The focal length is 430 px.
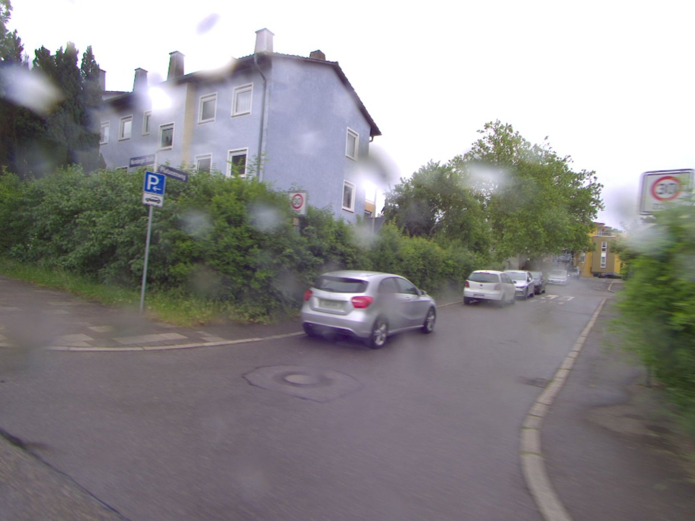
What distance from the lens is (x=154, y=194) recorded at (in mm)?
8846

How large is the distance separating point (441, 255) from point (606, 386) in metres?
12.3

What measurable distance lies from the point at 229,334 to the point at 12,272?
8.47m

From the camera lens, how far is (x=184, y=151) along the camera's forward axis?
19.8 metres

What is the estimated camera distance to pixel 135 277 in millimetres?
10264

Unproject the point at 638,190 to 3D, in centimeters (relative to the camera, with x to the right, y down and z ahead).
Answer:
(462, -106, 690)

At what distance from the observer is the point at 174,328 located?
8.06 metres

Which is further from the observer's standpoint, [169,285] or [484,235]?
[484,235]

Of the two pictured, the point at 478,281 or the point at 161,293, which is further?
the point at 478,281

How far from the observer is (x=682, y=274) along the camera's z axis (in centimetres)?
436

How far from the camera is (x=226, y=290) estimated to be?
9603mm

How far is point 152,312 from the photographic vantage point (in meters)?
8.78

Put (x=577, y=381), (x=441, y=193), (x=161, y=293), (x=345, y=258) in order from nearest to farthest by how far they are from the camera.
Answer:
(x=577, y=381) → (x=161, y=293) → (x=345, y=258) → (x=441, y=193)

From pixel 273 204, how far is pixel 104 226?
386 cm

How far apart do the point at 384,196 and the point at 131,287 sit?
18.5 m

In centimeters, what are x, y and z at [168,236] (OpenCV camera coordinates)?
(-381, -49, 908)

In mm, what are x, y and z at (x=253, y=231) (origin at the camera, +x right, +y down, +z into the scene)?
(-2069, -617, 9463)

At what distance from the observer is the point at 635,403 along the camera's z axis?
5.78 m

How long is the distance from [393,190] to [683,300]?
22.9 meters

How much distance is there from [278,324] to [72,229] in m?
6.63

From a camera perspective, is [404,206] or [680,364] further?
[404,206]

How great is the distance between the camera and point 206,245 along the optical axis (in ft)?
30.2

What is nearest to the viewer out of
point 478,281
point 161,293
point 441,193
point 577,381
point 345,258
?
point 577,381
